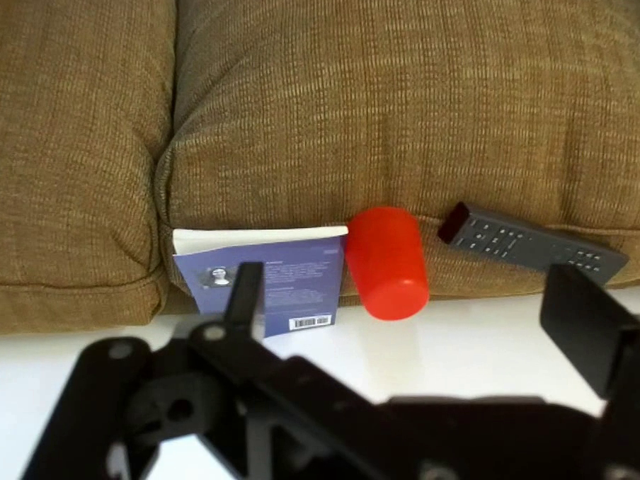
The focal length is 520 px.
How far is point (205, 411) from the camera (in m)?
0.116
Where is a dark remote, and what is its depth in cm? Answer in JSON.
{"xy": [478, 231], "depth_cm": 47.9}
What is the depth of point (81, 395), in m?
0.094
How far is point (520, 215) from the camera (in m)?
0.498
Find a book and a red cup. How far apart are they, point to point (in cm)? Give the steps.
Book: pixel (298, 252), depth ≈ 47.7 cm
Red cup: pixel (383, 250), depth ≈ 45.6 cm
Gap across the image ≈ 7.5 cm
Depth gap = 47.7 − 45.6 = 2.1 cm
Total distance = √(gap across the image² + depth gap²) = √(7.5² + 2.1²) = 7.8 cm
